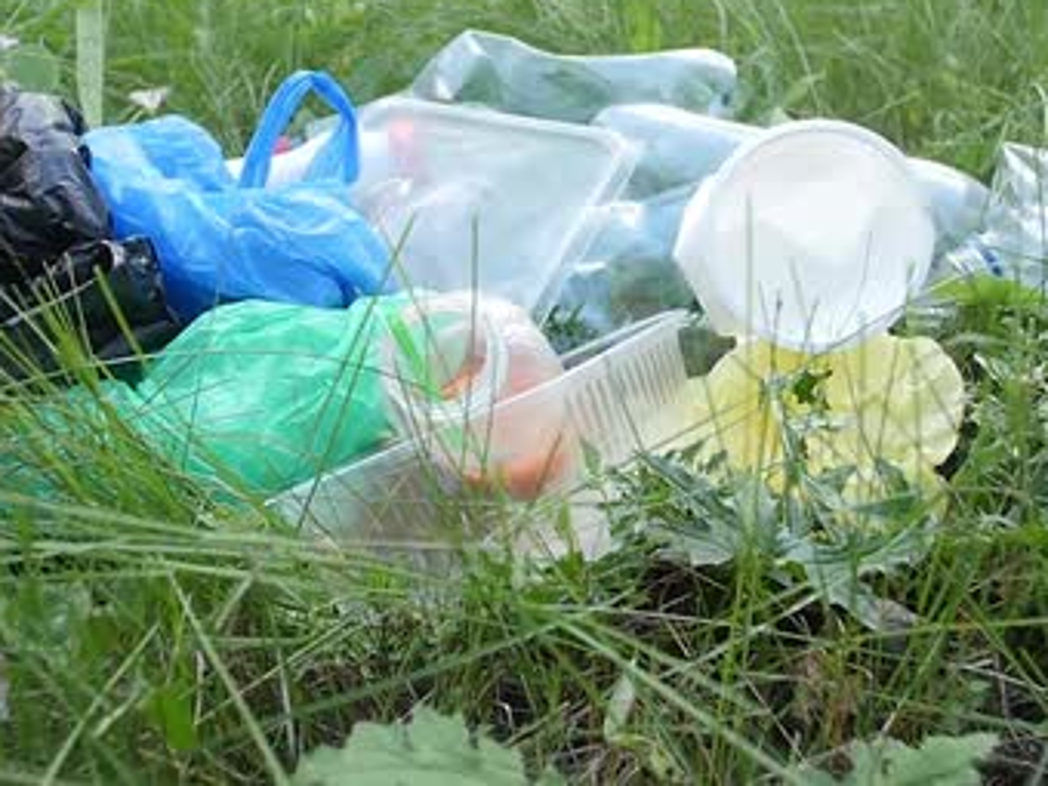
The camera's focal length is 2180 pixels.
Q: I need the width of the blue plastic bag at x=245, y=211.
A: About 146 millimetres
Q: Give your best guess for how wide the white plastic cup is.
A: About 111 millimetres
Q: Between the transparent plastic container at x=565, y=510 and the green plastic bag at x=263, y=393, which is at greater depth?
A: The green plastic bag
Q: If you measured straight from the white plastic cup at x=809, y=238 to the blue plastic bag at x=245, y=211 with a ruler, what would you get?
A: About 271 millimetres
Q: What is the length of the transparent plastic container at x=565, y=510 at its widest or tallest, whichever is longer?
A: About 162 millimetres
